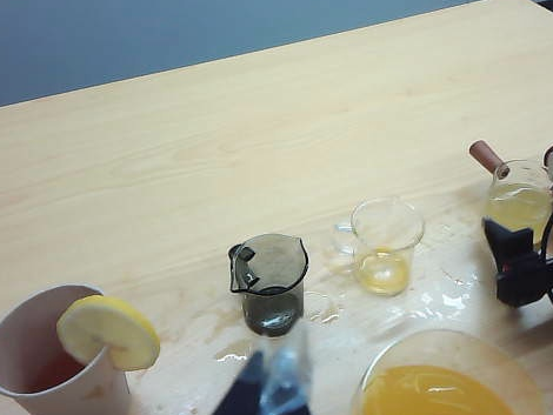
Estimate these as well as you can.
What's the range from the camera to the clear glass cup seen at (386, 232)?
~50.6 centimeters

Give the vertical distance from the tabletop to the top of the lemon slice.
~12.0 centimeters

